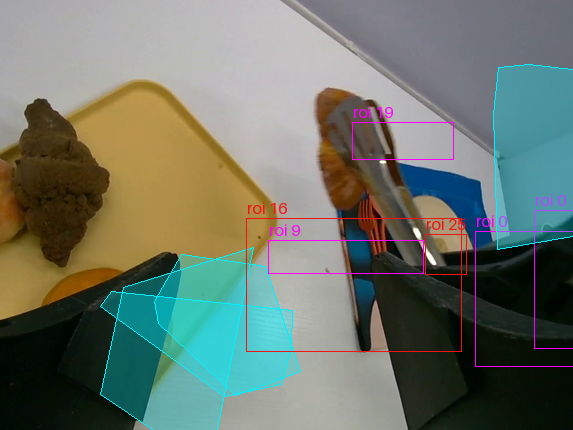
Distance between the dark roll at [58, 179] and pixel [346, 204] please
Best guess: 21.6 cm.

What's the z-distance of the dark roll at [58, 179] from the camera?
That's 24.4 cm.

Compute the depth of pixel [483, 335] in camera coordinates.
Roughly 6.6 cm.

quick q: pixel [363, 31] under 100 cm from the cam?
Yep.

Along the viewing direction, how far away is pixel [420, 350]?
I'd estimate 9.8 cm.

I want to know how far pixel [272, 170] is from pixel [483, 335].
The distance is about 38.9 cm.

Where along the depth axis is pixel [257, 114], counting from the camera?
It's 45.4 cm away.

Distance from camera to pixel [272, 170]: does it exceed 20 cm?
Yep.

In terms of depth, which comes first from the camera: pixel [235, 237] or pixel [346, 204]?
pixel [346, 204]

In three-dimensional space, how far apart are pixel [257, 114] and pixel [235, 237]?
It's about 17.3 cm.

